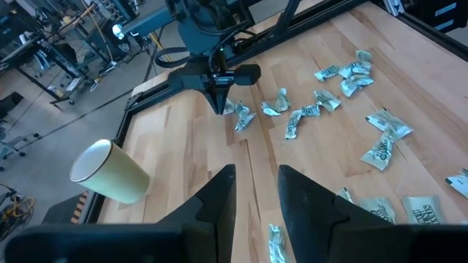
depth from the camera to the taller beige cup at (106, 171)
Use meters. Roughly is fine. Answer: 0.42 meters
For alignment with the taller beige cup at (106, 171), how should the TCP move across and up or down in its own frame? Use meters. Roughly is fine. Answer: Left 0.24 meters and down 0.15 meters
